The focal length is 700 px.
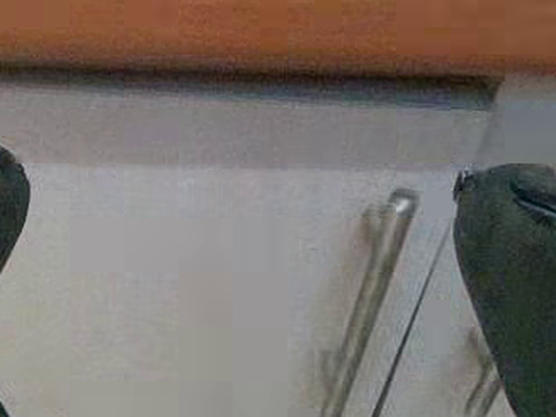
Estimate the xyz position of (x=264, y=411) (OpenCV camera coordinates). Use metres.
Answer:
(-0.008, 0.097, 0.344)

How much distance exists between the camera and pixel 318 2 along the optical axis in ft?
0.603

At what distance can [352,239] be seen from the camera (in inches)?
10.57

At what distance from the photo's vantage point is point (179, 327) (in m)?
0.294

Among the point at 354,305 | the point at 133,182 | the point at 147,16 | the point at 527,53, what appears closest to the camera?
the point at 147,16

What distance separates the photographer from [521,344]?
9.0 cm

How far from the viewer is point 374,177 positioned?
248 mm

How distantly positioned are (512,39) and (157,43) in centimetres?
10.0

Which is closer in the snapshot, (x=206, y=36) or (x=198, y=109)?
(x=206, y=36)

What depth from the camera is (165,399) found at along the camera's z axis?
0.329m

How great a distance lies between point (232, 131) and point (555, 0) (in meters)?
0.101

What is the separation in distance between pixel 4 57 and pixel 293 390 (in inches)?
8.43

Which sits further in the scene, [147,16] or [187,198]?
[187,198]

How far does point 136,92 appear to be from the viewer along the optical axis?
0.682ft

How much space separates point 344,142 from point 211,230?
0.060 metres

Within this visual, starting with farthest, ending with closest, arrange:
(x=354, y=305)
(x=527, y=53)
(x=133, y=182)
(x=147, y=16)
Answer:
(x=354, y=305) > (x=133, y=182) > (x=527, y=53) > (x=147, y=16)

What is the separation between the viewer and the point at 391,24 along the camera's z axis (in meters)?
0.192

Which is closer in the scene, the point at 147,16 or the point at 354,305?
the point at 147,16

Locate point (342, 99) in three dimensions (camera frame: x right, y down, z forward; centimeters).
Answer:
(2.0, -3.5, 22.1)

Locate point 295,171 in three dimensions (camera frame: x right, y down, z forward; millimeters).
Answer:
(5, -13, 241)

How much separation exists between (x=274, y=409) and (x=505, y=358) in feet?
0.865

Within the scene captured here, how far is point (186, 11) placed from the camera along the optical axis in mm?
177

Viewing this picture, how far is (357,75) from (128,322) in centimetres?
14.4
